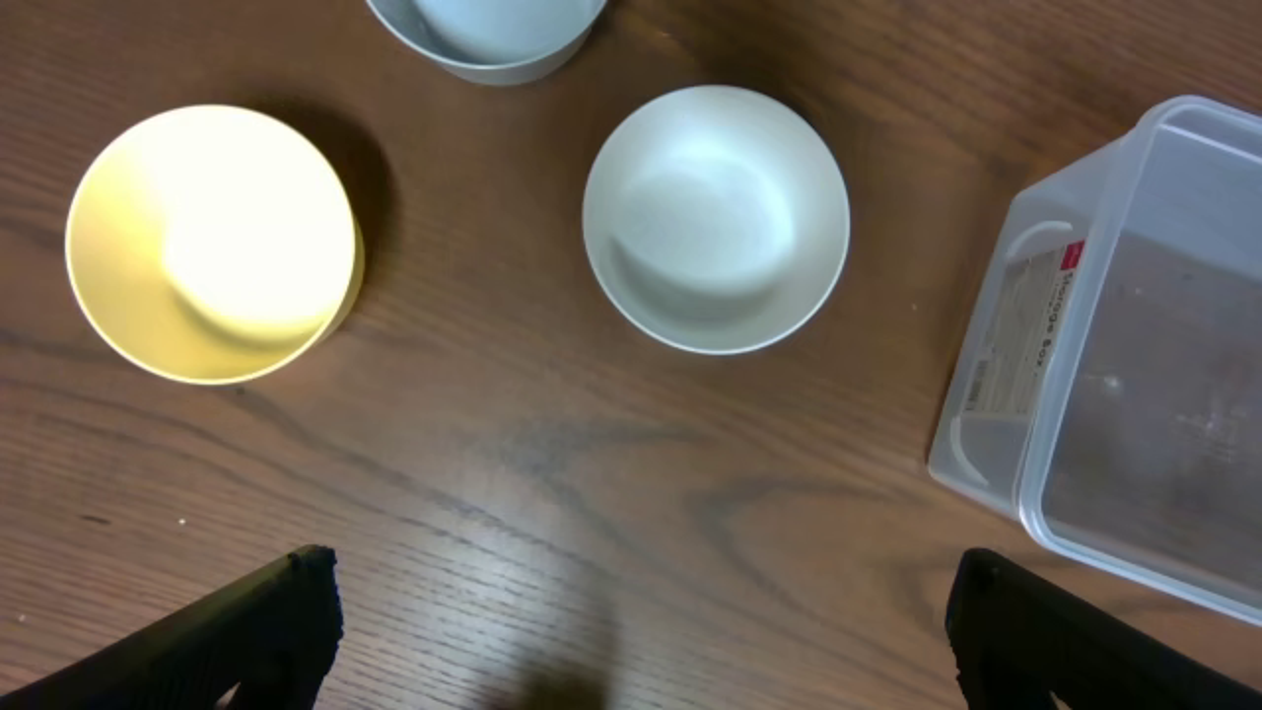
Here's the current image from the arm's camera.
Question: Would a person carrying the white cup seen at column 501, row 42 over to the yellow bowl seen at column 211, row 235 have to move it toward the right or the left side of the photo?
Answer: Left.

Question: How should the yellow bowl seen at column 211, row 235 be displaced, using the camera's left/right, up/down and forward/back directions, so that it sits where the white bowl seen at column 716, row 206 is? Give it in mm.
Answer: 249 mm right, 17 mm up, 16 mm forward.

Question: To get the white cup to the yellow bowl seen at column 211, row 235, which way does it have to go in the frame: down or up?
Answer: Down.

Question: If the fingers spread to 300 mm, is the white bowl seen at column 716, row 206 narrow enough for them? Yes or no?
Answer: Yes.

